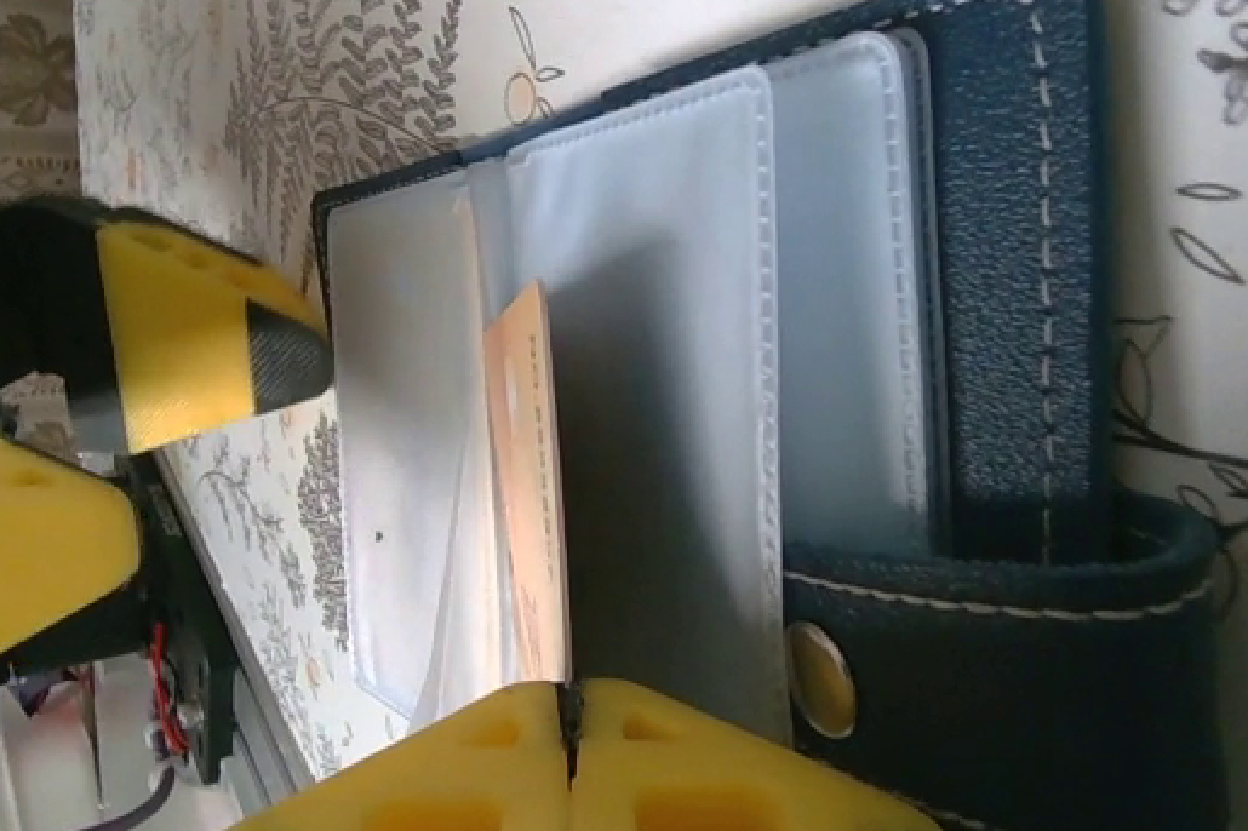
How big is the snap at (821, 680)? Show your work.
Real size ≈ 1.0 cm
Endpoints: (819, 627), (824, 734)
Size in pixels = √((824 - 819)² + (734 - 627)²) = 107 px
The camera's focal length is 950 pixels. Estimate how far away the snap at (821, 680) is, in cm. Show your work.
Depth = focal length · real size / size in pixels = 950 · 1.0 / 107 = 8.9 cm
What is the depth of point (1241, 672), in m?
0.067
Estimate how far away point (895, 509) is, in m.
0.085
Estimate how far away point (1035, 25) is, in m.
0.072
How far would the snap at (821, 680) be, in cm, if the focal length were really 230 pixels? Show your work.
Depth = focal length · real size / size in pixels = 230 · 1.0 / 107 = 2.1 cm
